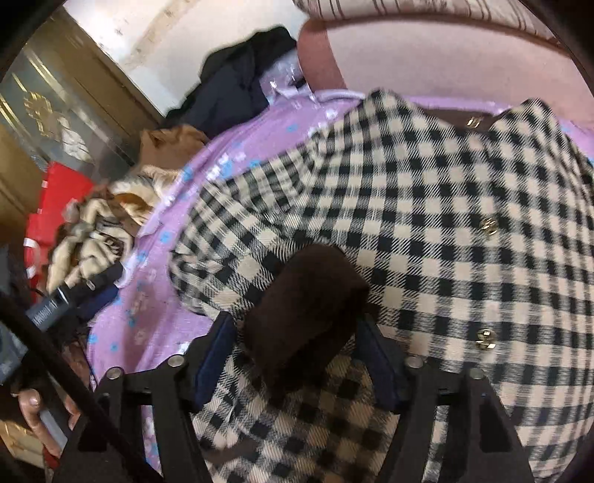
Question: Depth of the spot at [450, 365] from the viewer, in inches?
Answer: 4.1 in from the camera.

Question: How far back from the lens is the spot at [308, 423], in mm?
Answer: 123 mm.

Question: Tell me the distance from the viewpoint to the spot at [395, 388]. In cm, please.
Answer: It's 6.1 cm away.

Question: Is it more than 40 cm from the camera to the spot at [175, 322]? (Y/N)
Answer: N

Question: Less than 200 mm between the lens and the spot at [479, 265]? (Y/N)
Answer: Y

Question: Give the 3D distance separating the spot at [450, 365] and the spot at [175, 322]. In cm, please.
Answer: Straight line: 26.7 cm.

